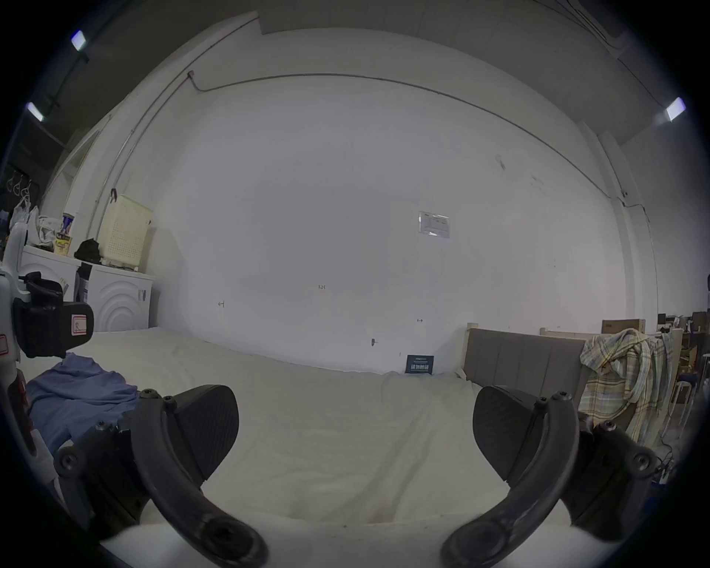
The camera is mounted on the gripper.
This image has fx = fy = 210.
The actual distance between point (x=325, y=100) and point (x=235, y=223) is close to 1.4 metres.
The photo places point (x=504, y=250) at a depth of 1.3 metres.
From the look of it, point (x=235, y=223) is 1.2 metres from the camera.
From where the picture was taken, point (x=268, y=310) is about 1.2 metres away.
